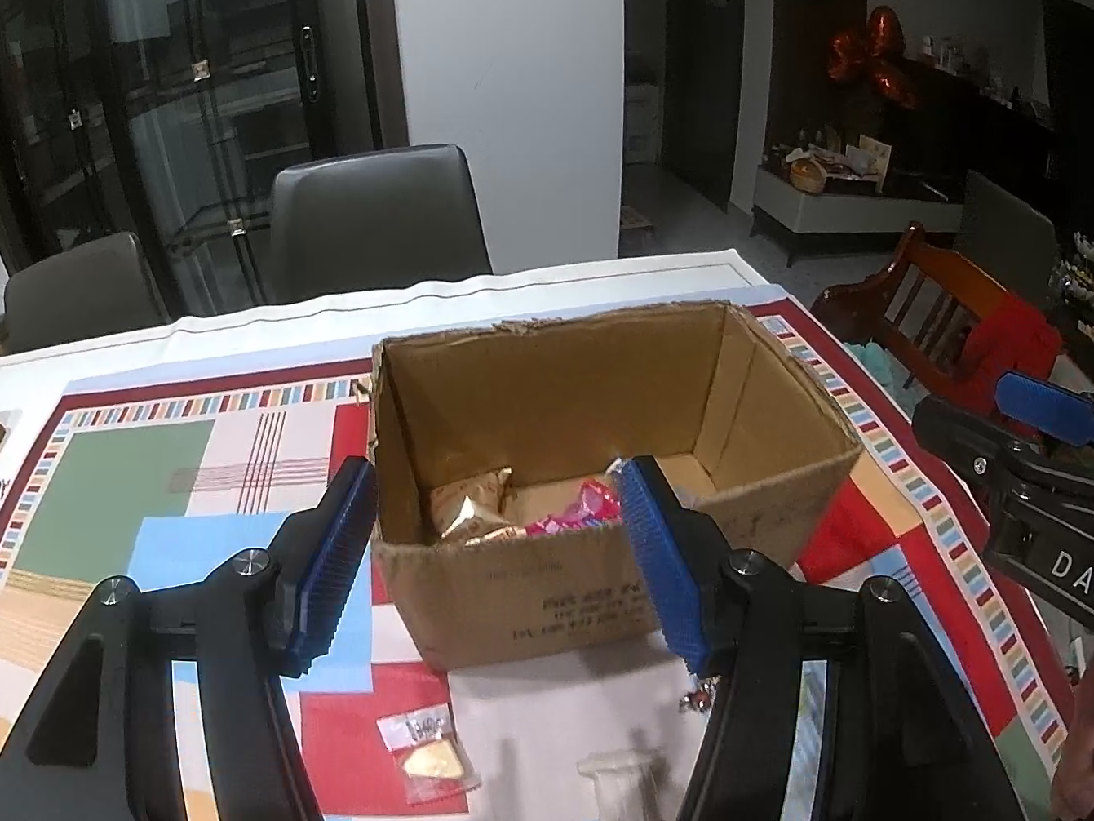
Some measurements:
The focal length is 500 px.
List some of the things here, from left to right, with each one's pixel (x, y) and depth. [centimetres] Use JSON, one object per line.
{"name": "black leather chair", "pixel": [400, 218], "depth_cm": 85.9}
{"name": "gold snack packet", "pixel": [474, 522], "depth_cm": 29.9}
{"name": "gold snack packet", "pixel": [485, 490], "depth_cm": 32.1}
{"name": "cardboard box", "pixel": [747, 437], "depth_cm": 30.6}
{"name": "red foil balloon", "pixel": [848, 56], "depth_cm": 171.5}

